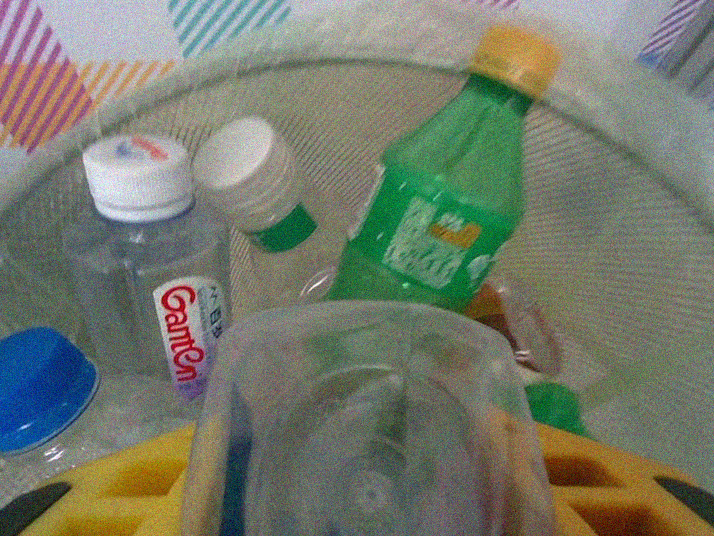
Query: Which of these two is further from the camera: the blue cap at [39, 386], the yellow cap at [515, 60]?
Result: the yellow cap
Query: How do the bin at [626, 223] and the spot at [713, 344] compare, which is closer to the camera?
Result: the spot at [713, 344]
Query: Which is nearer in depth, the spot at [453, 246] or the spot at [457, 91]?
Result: the spot at [453, 246]
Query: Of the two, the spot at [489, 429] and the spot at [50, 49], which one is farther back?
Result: the spot at [50, 49]
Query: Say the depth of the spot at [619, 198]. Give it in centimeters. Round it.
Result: approx. 17 centimeters
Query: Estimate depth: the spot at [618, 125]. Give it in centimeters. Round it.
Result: approx. 16 centimeters
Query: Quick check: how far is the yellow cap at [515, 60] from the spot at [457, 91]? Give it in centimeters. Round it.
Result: approx. 4 centimeters
